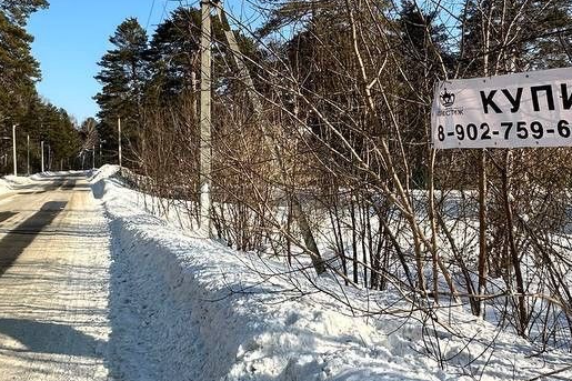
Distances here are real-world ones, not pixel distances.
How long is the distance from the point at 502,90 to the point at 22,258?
9079 millimetres

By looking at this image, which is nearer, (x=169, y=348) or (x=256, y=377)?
(x=256, y=377)

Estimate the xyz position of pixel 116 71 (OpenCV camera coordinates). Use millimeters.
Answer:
(-16083, -11342, 53988)

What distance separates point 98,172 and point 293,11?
4484 centimetres

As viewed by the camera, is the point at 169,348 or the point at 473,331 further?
the point at 169,348

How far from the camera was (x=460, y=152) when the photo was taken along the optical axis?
5.19 meters

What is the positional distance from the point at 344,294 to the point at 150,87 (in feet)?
82.7

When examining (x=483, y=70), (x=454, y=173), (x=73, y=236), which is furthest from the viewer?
(x=73, y=236)

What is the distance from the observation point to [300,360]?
10.5 ft

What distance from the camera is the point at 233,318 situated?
4.20 meters

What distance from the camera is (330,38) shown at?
16.2 feet

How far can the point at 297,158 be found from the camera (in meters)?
6.89

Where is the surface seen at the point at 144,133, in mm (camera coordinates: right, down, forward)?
(-4004, -1627, 16186)

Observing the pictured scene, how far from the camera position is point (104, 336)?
17.7 ft

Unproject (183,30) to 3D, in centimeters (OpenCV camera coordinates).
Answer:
(-68, -108, 380)

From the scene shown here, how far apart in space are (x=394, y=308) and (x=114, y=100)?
2047 inches

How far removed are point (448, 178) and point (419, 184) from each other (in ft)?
1.44

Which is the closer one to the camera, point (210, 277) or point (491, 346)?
point (491, 346)

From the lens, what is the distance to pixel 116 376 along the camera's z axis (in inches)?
173

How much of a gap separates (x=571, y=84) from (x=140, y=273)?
21.4 feet

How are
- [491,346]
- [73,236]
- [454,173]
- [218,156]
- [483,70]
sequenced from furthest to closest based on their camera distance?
[73,236], [218,156], [454,173], [483,70], [491,346]

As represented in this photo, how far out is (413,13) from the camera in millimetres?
4144

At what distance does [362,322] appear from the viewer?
12.7 feet
